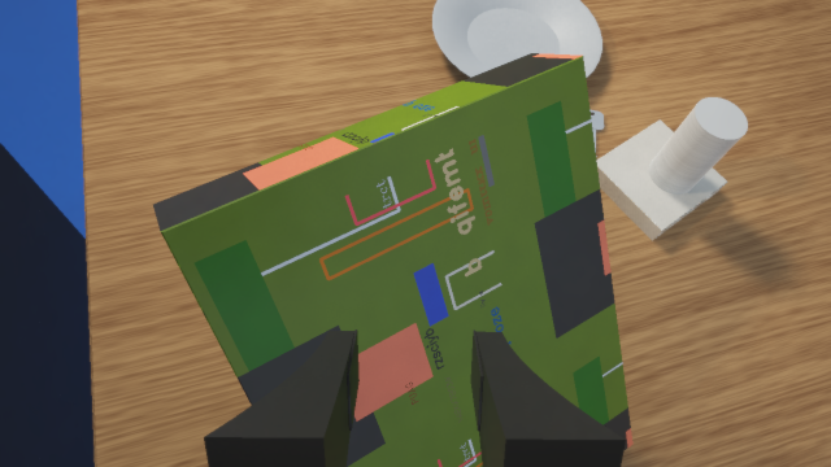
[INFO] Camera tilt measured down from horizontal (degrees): 61
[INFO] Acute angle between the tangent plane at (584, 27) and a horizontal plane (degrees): 23
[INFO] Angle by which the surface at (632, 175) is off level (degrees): 0
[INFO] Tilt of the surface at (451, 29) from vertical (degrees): 66
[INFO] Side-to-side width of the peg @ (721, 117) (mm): 34
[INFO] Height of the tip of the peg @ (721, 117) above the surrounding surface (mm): 64
